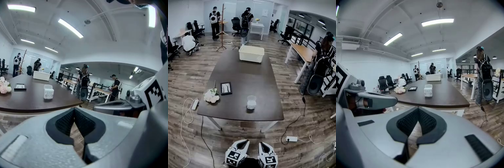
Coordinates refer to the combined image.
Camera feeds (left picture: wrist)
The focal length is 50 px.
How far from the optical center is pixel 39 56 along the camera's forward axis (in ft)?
10.034

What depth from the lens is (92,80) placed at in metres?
4.819

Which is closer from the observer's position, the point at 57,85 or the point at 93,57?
the point at 57,85

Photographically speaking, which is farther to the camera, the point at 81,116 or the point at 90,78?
the point at 90,78

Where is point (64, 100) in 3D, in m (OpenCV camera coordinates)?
(-0.166, 0.146, 0.395)

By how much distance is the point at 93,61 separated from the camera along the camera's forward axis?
8.808 ft

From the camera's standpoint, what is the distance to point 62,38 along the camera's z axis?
8.908 feet

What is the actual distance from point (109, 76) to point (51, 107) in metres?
4.673

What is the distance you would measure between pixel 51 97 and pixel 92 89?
2412 mm

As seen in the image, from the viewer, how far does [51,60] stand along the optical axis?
3.977 metres

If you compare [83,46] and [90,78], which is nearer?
[83,46]

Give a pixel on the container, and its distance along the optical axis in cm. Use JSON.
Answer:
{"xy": [48, 91], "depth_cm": 30.2}

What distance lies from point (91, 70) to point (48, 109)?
188.61 inches

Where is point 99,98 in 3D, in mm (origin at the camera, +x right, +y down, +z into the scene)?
(960, 920, 3104)

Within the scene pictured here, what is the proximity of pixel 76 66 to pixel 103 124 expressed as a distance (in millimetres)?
5227

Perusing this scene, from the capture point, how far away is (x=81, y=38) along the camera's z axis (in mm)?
2621

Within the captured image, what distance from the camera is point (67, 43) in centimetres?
325.7

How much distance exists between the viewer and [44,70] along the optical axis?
12.340 feet
